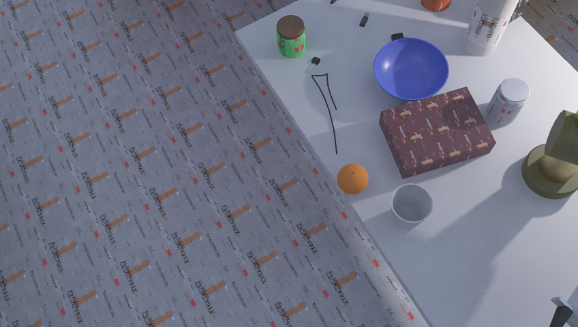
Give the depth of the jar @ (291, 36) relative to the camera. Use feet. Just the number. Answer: 4.4
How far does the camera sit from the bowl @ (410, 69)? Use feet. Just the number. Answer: 4.5
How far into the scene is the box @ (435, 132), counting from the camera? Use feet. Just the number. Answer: 4.0
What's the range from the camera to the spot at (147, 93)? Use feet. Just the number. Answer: 8.2
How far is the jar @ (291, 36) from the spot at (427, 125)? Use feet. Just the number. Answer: 1.3
